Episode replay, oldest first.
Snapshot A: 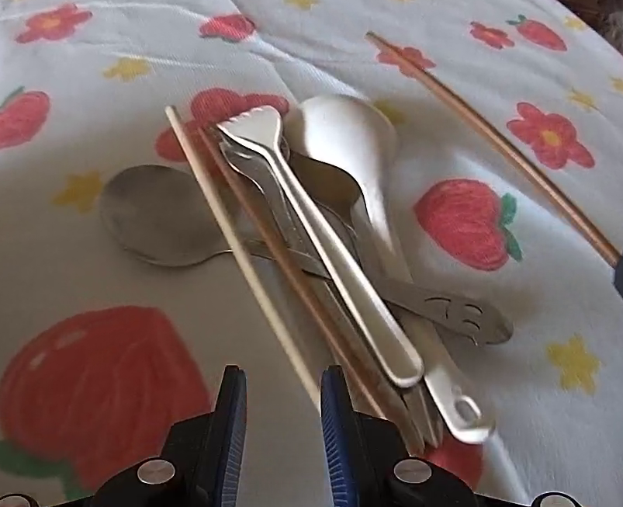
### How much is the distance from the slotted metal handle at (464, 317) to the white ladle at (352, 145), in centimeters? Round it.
8 cm

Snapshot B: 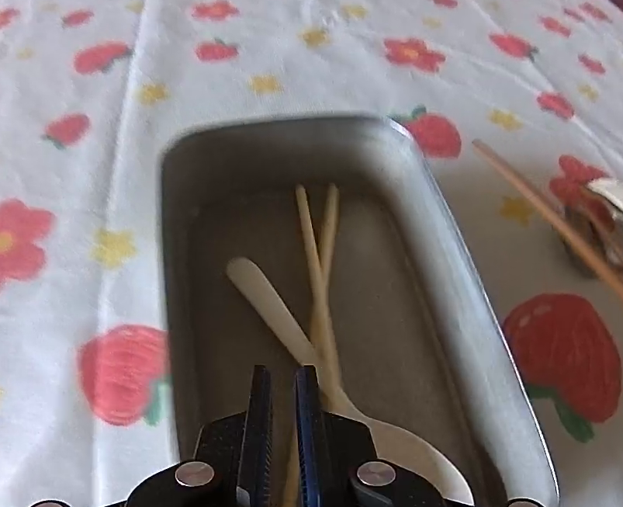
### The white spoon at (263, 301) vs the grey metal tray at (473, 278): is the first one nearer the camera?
no

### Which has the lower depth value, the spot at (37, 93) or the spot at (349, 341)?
the spot at (349, 341)

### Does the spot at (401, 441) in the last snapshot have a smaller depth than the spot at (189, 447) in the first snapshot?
no

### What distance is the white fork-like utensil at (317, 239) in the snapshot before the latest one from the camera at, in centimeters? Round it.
18 cm

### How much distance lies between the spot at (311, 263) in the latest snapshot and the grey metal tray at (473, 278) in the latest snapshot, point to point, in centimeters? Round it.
8 cm

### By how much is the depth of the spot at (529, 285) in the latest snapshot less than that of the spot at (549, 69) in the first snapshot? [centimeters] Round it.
5 cm

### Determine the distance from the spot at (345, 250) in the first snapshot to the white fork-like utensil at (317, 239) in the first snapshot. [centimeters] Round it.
1 cm

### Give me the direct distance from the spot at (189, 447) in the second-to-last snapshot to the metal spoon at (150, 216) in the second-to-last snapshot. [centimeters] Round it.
12 cm

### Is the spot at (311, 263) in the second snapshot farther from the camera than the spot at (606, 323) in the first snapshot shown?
yes

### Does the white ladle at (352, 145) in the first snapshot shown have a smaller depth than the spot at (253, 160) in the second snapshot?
yes

